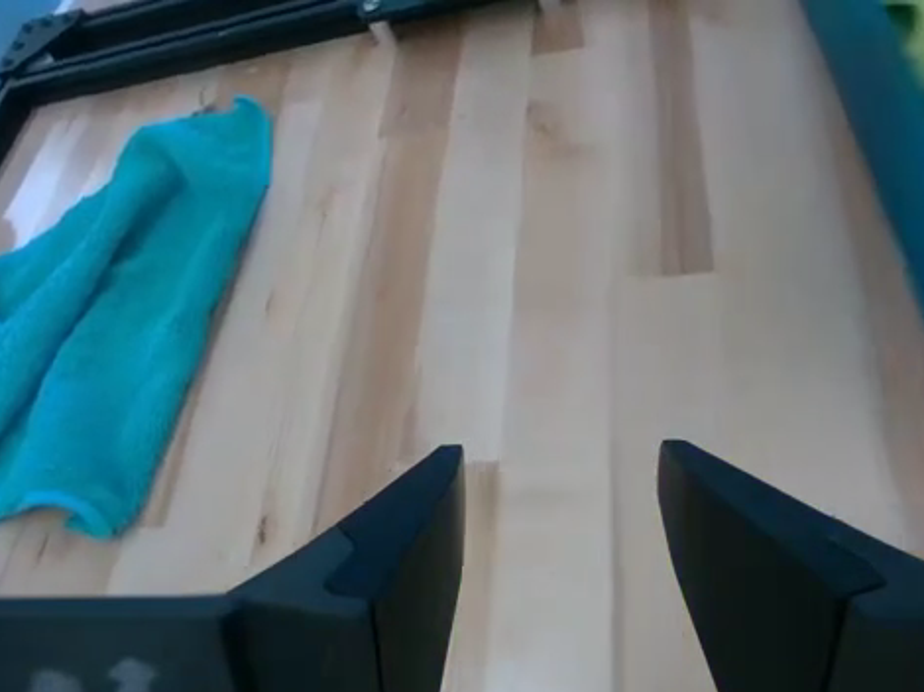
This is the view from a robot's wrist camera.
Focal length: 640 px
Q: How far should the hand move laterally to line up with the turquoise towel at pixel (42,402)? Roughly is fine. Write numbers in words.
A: Nine inches left.
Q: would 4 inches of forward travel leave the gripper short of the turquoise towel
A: Yes.
